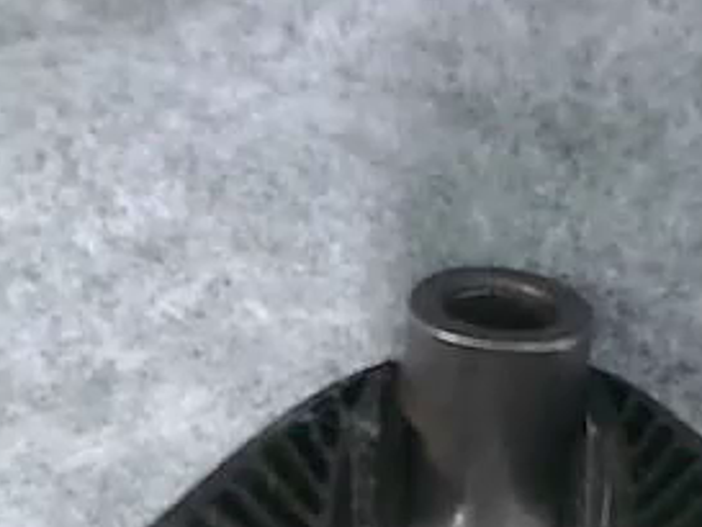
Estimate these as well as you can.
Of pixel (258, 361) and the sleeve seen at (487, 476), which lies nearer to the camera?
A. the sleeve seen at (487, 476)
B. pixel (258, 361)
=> A.
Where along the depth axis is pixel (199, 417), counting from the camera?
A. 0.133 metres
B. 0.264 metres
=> A.
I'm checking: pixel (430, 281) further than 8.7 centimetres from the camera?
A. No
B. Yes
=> B.
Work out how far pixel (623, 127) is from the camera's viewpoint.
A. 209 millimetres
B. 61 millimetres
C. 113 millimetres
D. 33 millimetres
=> C.
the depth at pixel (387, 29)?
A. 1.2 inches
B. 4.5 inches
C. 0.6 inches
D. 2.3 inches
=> B.
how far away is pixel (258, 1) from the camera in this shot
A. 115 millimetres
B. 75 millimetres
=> A.
